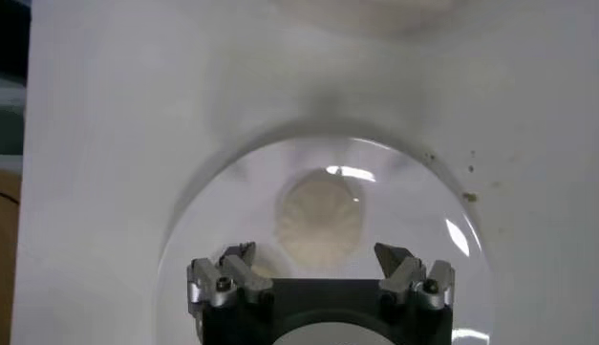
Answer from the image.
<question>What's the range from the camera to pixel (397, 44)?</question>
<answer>32.8 cm</answer>
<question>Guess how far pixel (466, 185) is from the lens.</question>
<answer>32.6 cm</answer>
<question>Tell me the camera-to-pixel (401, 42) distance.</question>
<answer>32.8 cm</answer>
